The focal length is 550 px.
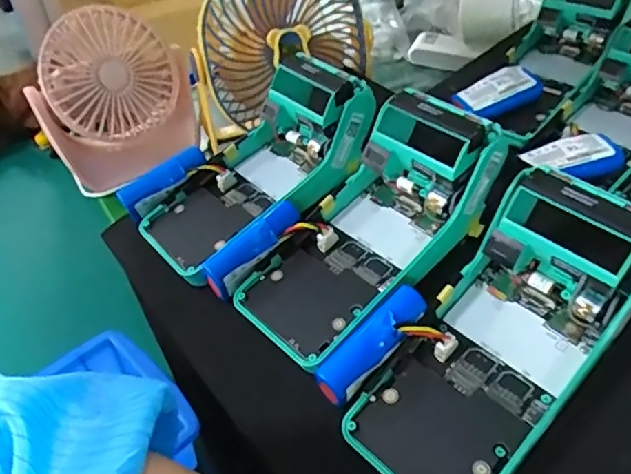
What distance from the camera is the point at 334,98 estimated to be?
1.184 feet

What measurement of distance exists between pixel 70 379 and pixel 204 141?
1.291 ft

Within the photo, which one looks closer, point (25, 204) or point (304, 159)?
point (304, 159)

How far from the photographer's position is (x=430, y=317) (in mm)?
291

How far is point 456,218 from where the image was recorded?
320 mm

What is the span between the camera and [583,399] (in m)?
0.27

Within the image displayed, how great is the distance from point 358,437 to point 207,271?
0.426ft

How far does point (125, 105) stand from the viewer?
1.612 ft

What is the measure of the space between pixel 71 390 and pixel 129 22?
393 mm

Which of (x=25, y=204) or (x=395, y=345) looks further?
(x=25, y=204)

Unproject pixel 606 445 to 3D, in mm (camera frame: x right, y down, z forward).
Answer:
(136, 98, 259)

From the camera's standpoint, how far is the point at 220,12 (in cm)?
48.1

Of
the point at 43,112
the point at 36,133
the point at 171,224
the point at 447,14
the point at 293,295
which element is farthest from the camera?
the point at 447,14

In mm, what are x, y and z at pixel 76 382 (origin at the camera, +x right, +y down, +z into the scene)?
(-88, 53, 203)

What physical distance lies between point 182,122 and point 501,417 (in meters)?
0.41

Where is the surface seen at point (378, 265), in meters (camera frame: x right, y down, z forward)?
(0.038, 0.017, 0.332)

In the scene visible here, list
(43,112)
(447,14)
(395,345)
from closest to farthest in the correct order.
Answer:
(395,345)
(43,112)
(447,14)

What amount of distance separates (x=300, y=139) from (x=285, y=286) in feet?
0.39

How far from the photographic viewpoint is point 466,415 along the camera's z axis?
26.7 cm

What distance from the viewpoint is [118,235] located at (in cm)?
42.2

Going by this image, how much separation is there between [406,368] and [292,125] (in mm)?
200

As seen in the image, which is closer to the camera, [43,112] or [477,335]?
[477,335]

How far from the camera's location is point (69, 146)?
0.49 m
